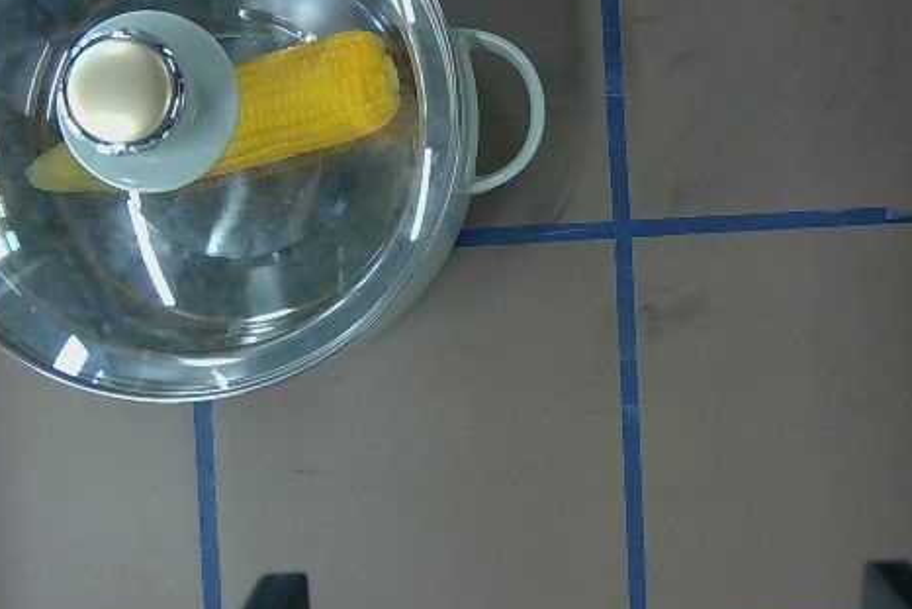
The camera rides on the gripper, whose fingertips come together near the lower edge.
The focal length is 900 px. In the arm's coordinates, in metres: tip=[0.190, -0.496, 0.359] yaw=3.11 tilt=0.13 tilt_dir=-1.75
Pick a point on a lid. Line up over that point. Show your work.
Lid: at (314, 273)
Going straight down, the gripper lands at: (524, 372)
Offset right in the picture ≈ -0.106 m
Offset up in the picture ≈ 0.059 m
Picture right, in the arm's axes = (cos(yaw), sin(yaw)) = (cos(3.11), sin(3.11)) = (-1.000, 0.032)
Picture up, in the arm's axes = (-sin(yaw), cos(yaw)) = (-0.032, -1.000)
Move = offset right × picture right + offset up × picture up = -0.106 × (-1.000, 0.032) + 0.059 × (-0.032, -1.000) = (0.104, -0.062) m
New position = tip + move = (0.190, -0.496) + (0.104, -0.062) = (0.294, -0.558) m
Length of the move = √(0.104² + (-0.062)²) = 0.121 m
Lined up already (within 0.02 m)? 0.121 ≥ 0.02, so no
